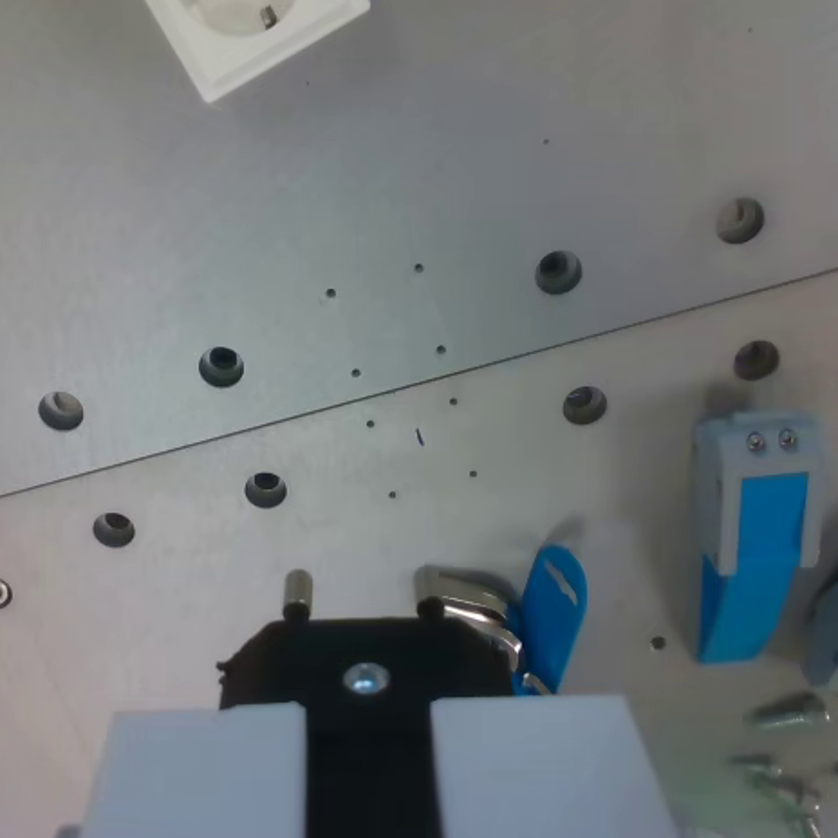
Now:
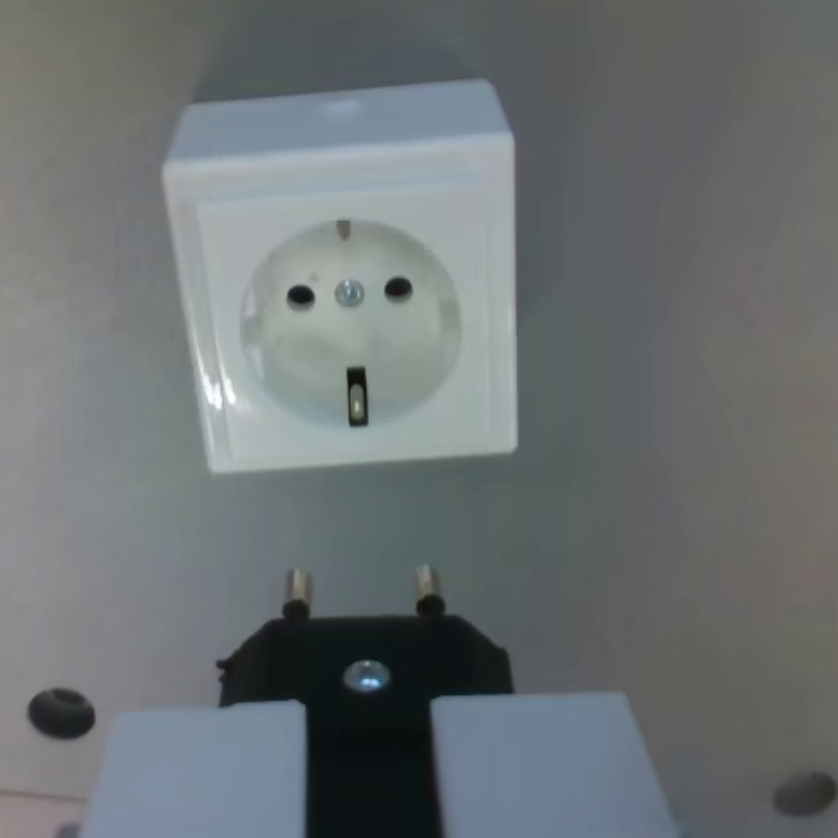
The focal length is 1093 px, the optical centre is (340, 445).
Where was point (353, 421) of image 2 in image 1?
[267, 26]
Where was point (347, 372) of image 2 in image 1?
[261, 10]
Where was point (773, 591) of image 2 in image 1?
[634, 72]
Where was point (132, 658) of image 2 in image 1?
[246, 307]
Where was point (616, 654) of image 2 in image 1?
[552, 169]
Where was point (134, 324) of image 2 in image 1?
[148, 69]
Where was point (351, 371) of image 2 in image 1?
[262, 8]
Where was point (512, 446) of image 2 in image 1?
[367, 7]
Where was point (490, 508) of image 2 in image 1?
[417, 97]
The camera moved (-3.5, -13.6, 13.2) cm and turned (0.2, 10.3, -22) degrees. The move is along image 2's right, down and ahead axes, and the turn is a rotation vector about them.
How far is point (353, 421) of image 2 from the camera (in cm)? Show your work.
Match in image 1: (267, 26)
Lens distortion: small
With the camera's turn undone = (267, 26) rotated by (-0.2, -10.3, 22) degrees = (237, -10)
Disparity in y = -10 - 421 = -431 px
Pixels from centre = -10 - 445 = -455 px
Depth = (focal length * move down - pixels from centre * move ahead) / disparity = (1093 * (-13.6) - (-455) * 13.2) / (-431) = (-14864.8 - (-6006)) / (-431) = -8858.8 / (-431) = 20.6 cm
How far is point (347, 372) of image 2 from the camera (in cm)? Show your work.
Match in image 1: (261, 10)
Lens distortion: small
With the camera's turn undone = (261, 10) rotated by (-0.2, -10.3, 22) degrees = (237, -28)
Disparity in y = -28 - 372 = -400 px
Pixels from centre = -28 - 445 = -473 px
Depth = (focal length * move down - pixels from centre * move ahead) / disparity = (1093 * (-13.6) - (-473) * 13.2) / (-400) = (-14864.8 - (-6243.6)) / (-400) = -8621.2 / (-400) = 21.6 cm
